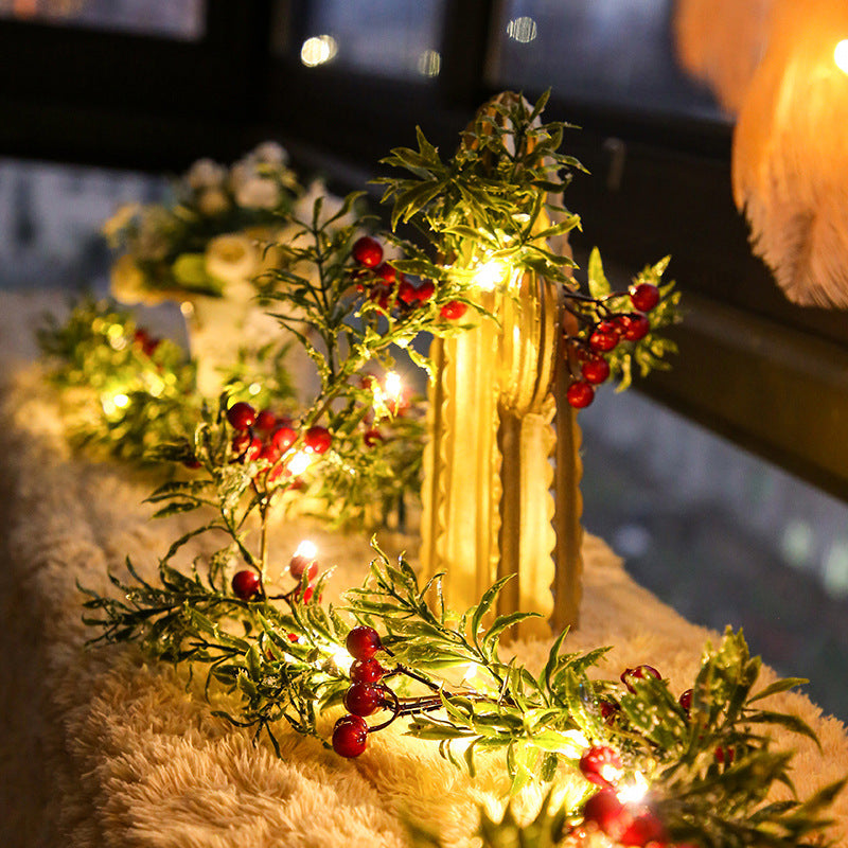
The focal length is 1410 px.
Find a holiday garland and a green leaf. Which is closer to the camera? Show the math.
Holiday garland: at (401, 620), depth ≈ 59.2 cm
Green leaf: at (597, 276), depth ≈ 69.7 cm
Comparison: 59.2 < 69.7
Closer: holiday garland
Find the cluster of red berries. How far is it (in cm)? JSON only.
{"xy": [360, 692], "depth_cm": 57.4}
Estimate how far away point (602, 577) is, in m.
0.834
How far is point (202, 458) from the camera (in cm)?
67.2
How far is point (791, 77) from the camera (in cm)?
75.6
